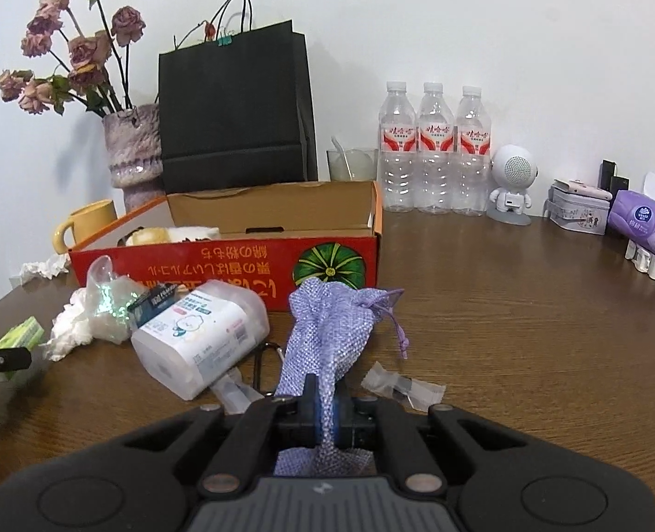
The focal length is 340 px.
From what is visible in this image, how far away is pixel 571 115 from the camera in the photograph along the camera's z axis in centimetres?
48.7

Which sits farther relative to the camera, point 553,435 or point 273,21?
point 273,21

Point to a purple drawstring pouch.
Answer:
(328, 323)

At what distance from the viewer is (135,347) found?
21.4cm

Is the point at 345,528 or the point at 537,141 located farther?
the point at 537,141

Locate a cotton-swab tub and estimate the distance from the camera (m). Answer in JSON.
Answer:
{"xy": [203, 333], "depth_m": 0.206}

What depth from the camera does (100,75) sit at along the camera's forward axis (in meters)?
0.426

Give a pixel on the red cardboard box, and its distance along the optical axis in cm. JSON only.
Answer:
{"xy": [231, 263], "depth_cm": 28.4}

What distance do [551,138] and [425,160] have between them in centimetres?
26.7

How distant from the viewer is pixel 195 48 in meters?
0.466

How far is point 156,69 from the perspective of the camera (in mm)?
576

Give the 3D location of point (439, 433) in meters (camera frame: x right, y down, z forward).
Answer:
(0.028, 0.041, 0.075)

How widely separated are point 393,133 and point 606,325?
415 mm

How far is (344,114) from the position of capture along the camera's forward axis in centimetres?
57.7

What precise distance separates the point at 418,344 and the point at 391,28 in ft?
1.771

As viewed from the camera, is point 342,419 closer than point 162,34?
Yes

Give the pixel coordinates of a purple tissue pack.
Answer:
(647, 226)

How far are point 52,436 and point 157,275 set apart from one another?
0.582ft

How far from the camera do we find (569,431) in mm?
156

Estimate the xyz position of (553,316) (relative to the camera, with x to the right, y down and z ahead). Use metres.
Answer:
(0.212, 0.042, 0.270)

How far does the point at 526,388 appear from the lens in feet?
0.642
